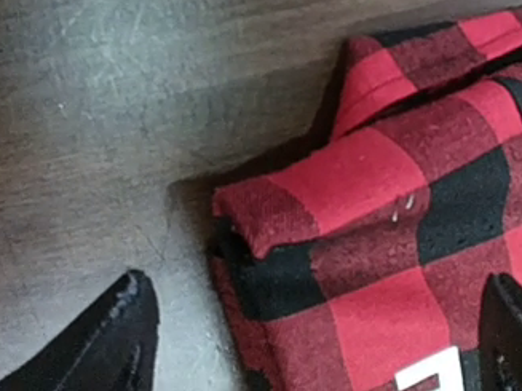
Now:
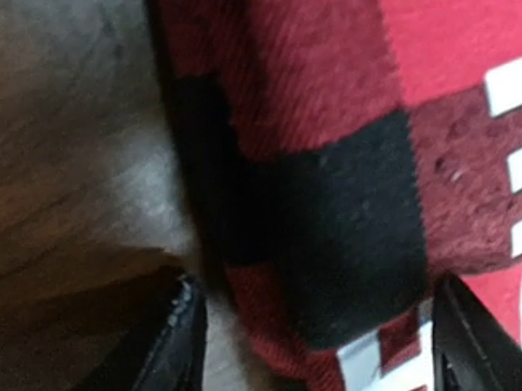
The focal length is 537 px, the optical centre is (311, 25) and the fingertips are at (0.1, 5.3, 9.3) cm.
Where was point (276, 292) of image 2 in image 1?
out of view
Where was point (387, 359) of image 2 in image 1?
out of view
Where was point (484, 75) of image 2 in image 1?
[394, 376]
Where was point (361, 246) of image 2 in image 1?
out of view
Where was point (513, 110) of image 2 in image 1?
[410, 387]
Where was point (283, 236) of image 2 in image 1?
out of view
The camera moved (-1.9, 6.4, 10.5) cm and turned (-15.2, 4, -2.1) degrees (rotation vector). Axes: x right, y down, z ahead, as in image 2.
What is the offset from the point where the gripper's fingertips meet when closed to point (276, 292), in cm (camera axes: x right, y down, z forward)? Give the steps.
Same point in image 1: out of view, so can't triangulate
Depth ≈ 8.4 cm
Right of the camera ≈ -0.6 cm
Down from the camera ≈ 4.6 cm
From the fingertips = (right, down, depth) - fingertips = (-0.6, 4.6, 8.4) - (0.1, 5.3, 9.3) = (-0.7, -0.7, -0.9) cm
Between the fingers? maybe
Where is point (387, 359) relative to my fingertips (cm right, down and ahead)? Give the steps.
Same point in image 1: out of view, so can't triangulate
Depth ≈ 8.9 cm
Right of the camera ≈ 1.4 cm
Down from the camera ≈ 6.4 cm
From the fingertips = (right, down, depth) - fingertips = (1.4, 6.4, 8.9) - (0.1, 5.3, 9.3) = (1.3, 1.1, -0.4) cm
Between the fingers? yes
